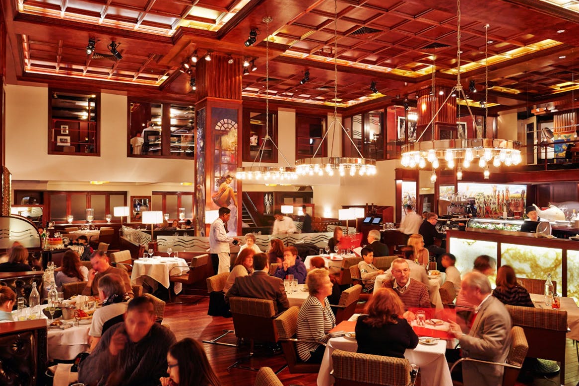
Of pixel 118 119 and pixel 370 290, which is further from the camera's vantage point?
pixel 118 119

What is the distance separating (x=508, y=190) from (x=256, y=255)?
43.8ft

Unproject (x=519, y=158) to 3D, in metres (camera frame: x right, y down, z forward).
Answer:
(3.11, -0.46, 6.28)

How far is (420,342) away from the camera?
368 centimetres

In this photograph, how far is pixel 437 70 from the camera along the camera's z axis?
39.5ft

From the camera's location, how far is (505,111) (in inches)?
666

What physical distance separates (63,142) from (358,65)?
8635mm

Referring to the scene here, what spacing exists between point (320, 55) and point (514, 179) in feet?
28.0

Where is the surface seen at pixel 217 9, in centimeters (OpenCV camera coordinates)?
(-130, -329, 837)

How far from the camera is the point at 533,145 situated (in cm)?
1409

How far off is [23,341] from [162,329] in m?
0.96

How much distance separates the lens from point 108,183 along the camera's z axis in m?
15.4

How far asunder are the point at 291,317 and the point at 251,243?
3816mm

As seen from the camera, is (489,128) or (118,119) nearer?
(118,119)

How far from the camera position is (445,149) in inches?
211

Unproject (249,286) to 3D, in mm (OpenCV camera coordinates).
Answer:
(-453, 1049, 5247)

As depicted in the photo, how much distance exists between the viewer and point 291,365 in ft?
13.8

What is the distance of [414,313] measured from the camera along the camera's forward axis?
4338 millimetres

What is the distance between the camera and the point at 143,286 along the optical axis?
8765mm

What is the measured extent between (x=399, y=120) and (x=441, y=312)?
14679mm

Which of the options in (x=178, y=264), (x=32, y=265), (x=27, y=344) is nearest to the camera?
(x=27, y=344)

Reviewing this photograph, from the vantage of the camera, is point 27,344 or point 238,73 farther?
point 238,73

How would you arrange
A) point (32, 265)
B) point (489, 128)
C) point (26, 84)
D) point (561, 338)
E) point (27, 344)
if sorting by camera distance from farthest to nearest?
point (489, 128) → point (26, 84) → point (32, 265) → point (561, 338) → point (27, 344)
